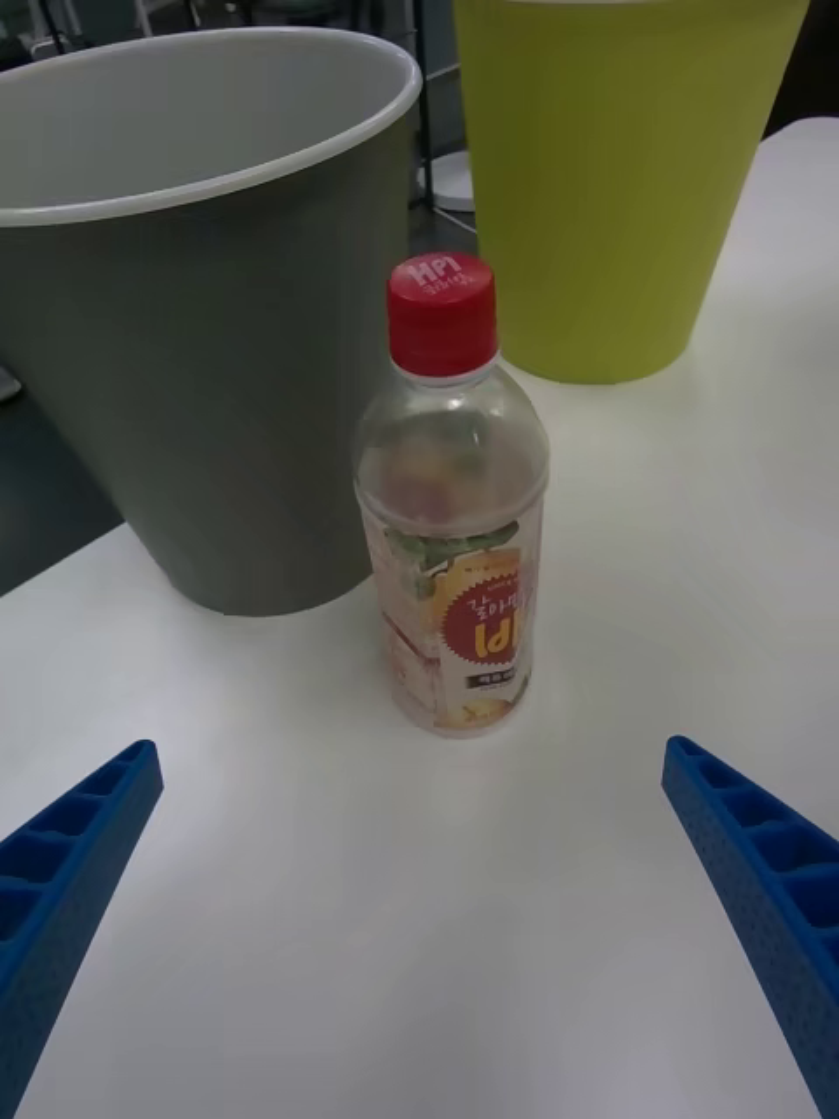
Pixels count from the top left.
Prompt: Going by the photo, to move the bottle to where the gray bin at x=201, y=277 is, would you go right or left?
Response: left

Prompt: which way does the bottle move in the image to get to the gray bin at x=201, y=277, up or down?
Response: up

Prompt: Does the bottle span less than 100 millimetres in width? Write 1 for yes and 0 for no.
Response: 1

